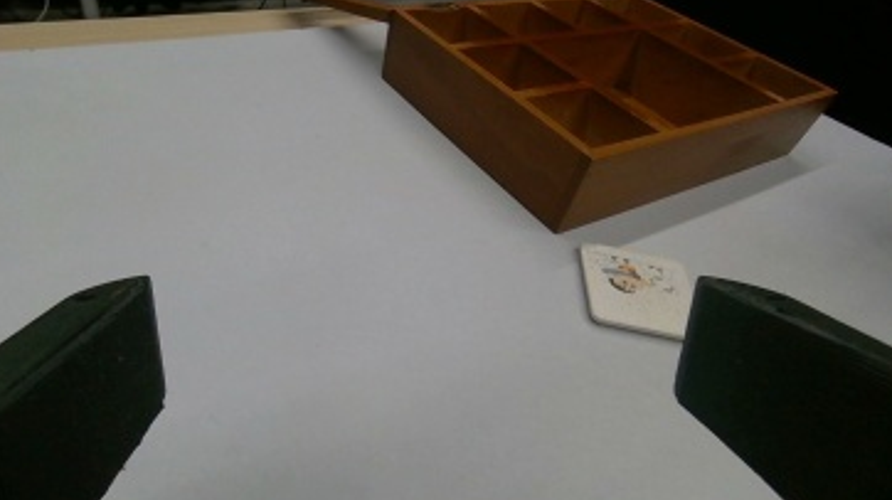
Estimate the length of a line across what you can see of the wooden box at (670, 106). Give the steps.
True size ≈ 28.1 cm
Endpoints: (433, 121), (831, 97)
Apparent size = √((831 − 433)² + (121 − 97)²) = 399 px
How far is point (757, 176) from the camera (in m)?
0.383
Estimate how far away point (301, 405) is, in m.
0.203
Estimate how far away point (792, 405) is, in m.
0.075
